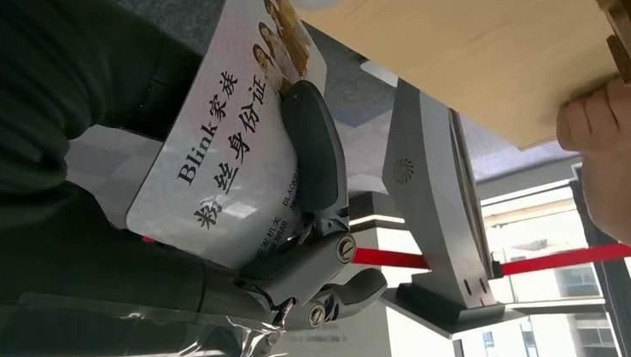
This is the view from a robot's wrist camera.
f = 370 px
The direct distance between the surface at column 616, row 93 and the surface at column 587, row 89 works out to 2.5 cm.
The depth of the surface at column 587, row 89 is 37.0 cm.
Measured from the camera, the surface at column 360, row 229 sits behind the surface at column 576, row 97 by 318.8 cm.
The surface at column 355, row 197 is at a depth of 362.2 cm.
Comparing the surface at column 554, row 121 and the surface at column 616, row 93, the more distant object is the surface at column 554, row 121.
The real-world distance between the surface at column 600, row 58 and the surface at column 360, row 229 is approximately 331.4 cm.
